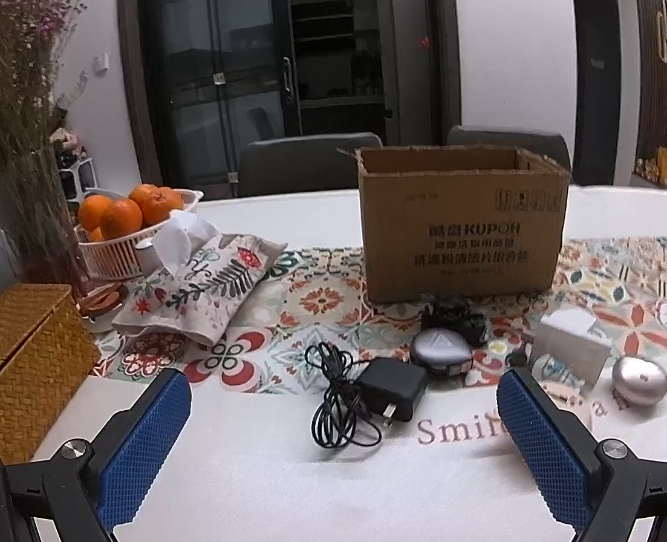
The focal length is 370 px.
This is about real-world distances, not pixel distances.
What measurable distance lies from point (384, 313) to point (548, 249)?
0.650 ft

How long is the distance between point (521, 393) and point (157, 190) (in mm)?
591

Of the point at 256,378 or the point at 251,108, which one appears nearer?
the point at 256,378

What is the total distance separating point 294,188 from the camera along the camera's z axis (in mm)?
881

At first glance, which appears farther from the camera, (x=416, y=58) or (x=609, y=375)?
(x=416, y=58)

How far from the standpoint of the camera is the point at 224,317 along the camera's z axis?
14.85 inches

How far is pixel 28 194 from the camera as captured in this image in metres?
0.360

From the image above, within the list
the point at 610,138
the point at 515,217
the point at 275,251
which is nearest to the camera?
the point at 515,217

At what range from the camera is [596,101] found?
2488 millimetres

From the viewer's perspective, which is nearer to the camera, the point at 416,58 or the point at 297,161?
the point at 297,161

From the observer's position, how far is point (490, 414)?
26.9 cm

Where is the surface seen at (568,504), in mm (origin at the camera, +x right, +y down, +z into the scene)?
(53, 54, 60)

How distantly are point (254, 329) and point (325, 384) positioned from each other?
11.9 cm

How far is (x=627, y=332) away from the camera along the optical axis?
315mm

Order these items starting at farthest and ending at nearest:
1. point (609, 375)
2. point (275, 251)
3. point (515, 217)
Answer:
point (275, 251)
point (515, 217)
point (609, 375)

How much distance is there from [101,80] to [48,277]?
5.243 ft

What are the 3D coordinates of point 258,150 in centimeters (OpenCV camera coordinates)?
(-18.9, -29.9, 88.4)

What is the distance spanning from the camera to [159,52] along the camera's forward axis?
4.774ft

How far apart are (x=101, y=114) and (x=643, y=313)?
213.6cm

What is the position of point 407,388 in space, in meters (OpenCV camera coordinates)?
(0.057, 0.090, 0.271)

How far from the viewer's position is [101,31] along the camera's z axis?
1292mm

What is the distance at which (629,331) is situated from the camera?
31.5 cm

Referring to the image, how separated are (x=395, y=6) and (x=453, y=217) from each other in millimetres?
1590
